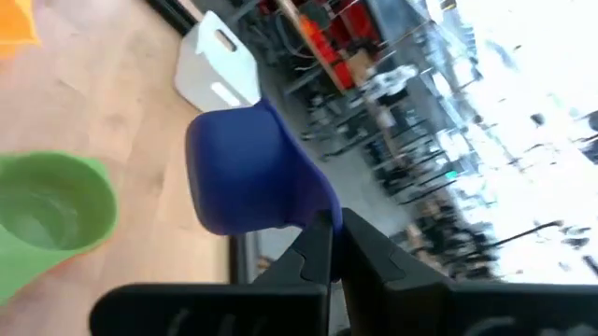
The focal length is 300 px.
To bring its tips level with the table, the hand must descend 23.4 cm.
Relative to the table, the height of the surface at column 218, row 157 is 20.7 cm.
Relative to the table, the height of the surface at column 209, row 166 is 20.2 cm.
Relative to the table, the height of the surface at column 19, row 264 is 5.6 cm.
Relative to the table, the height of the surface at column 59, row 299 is 0.0 cm.
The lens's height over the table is 27.1 cm.
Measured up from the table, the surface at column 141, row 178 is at 0.0 cm.
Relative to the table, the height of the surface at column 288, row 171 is 22.4 cm.
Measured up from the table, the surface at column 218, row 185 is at 20.1 cm.
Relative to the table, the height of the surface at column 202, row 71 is 5.8 cm.
